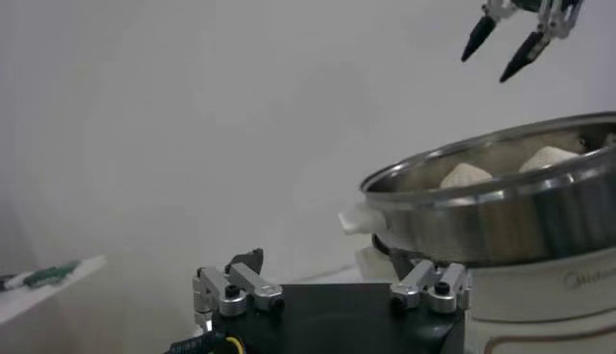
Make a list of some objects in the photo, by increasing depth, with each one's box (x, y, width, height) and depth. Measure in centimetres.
stainless steel steamer pot: [340, 113, 276, 153], 23.2 cm
green plastic item: [23, 261, 57, 28], 50.1 cm

